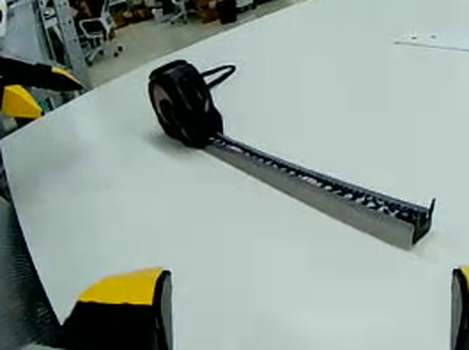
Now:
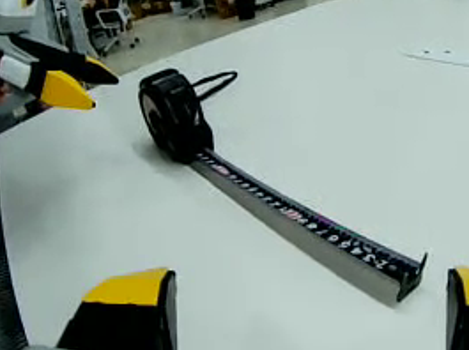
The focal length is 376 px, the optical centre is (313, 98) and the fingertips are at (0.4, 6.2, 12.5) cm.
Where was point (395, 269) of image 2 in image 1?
[407, 215]
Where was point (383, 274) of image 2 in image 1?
[396, 220]
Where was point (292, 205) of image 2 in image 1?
[307, 173]
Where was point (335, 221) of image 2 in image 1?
[346, 185]
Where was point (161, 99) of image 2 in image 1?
[173, 88]
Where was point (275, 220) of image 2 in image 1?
[291, 189]
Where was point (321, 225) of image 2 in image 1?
[337, 187]
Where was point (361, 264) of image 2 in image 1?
[375, 215]
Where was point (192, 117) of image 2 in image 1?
[203, 103]
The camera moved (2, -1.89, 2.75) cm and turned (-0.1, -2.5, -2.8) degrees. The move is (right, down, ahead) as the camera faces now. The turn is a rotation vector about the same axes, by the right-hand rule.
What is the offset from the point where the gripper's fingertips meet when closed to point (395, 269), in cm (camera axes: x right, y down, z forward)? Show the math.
Same point in image 1: (407, 215)
Lens distortion: too large to triangulate
Estimated depth ≈ 19.4 cm
Right of the camera ≈ 4.7 cm
Down from the camera ≈ 9.7 cm
From the fingertips = (right, down, depth) - fingertips = (4.7, 9.7, 19.4) - (0.4, 6.2, 12.5) = (4.3, 3.5, 6.9) cm
Would the fingertips close on that exact spot? no
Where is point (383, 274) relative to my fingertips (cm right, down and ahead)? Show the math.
Same point in image 1: (396, 220)
Lens distortion: too large to triangulate
Estimated depth ≈ 19.1 cm
Right of the camera ≈ 3.9 cm
Down from the camera ≈ 9.9 cm
From the fingertips = (right, down, depth) - fingertips = (3.9, 9.9, 19.1) - (0.4, 6.2, 12.5) = (3.5, 3.7, 6.6) cm
Would the fingertips close on that exact spot? no
